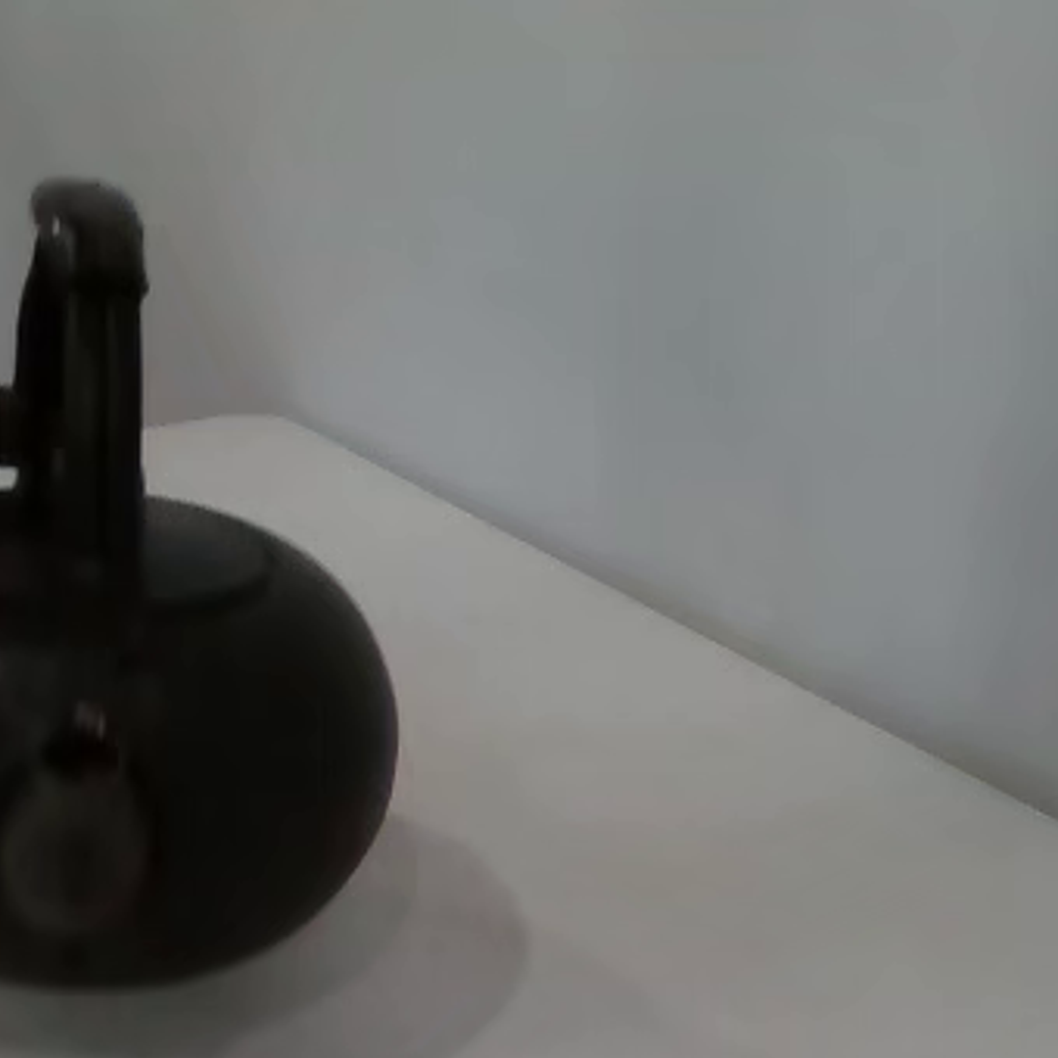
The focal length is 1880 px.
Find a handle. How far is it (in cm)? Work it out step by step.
Pixel: (79, 371)
Opposite edges: (77, 567), (82, 181)
Span in pixels = √((82 − 77)² + (567 − 181)²) = 386 px
Real span ≈ 7.1 cm
Distance = focal length × real span / span in pixels = 1880 × 7.1 / 386 = 34.6 cm
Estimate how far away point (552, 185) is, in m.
0.606
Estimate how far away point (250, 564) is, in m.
0.387
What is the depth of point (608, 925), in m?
0.466
